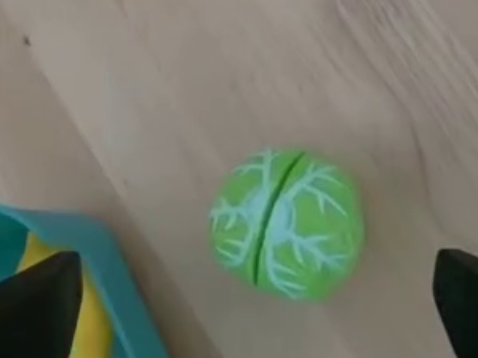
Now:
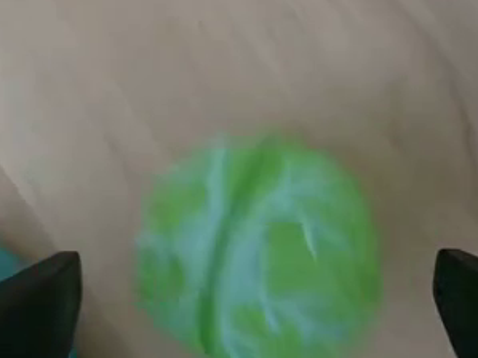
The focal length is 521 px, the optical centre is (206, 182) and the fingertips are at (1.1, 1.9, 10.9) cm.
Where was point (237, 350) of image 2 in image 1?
[275, 273]
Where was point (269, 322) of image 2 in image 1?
[296, 253]
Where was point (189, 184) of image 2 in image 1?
[249, 171]
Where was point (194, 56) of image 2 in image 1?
[246, 101]
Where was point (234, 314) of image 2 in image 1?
[275, 249]
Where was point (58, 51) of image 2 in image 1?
[153, 93]
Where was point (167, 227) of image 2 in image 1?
[233, 199]
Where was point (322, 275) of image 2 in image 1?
[329, 226]
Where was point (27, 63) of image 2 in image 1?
[131, 99]
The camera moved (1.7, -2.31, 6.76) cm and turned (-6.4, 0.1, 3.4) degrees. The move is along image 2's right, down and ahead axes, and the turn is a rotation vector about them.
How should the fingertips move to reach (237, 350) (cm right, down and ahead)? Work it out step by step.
In image 1: (275, 273)
Lens distortion: small
Corrected for the turn = (275, 273) rotated by (6.4, -0.1, -3.4) degrees = (277, 210)
Shift in y = 210 − 350 = -140 px
Pixels from centre = 210 − 182 = 28 px
Depth = (focal length × move down − pixels from centre × move ahead) ÷ shift = (521 × (-2.31) − 28 × 6.76) ÷ (-140) = (-1203.51 − 189.28) ÷ (-140) = -1392.79 ÷ (-140) = 9.9 cm
Right of the camera = (x − centre x) × depth ÷ focal length = (237 − 206) × 9.9 ÷ 521 = 0.6 cm
Down from the camera = (y − centre y) × depth ÷ focal length = (350 − 182) × 9.9 ÷ 521 = 3.2 cm
From the fingertips = (right, down, depth) − fingertips = (0.6, 3.2, 9.9) − (1.1, 1.9, 10.9) = (-0.5, 1.3, -1.0) cm
Between the fingers? yes
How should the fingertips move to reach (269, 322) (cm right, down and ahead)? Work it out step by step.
In image 1: (296, 253)
Lens distortion: small
Corrected for the turn = (296, 253) rotated by (6.4, -0.1, -3.4) degrees = (297, 189)
Shift in y = 189 − 322 = -133 px
Pixels from centre = 189 − 182 = 7 px
Depth = (focal length × move down − pixels from centre × move ahead) ÷ shift = (521 × (-2.31) − 7 × 6.76) ÷ (-133) = (-1203.51 − 47.32) ÷ (-133) = -1250.83 ÷ (-133) = 9.4 cm
Right of the camera = (x − centre x) × depth ÷ focal length = (269 − 206) × 9.4 ÷ 521 = 1.1 cm
Down from the camera = (y − centre y) × depth ÷ focal length = (322 − 182) × 9.4 ÷ 521 = 2.5 cm
From the fingertips = (right, down, depth) − fingertips = (1.1, 2.5, 9.4) − (1.1, 1.9, 10.9) = (0.0, 0.6, -1.5) cm
Between the fingers? yes
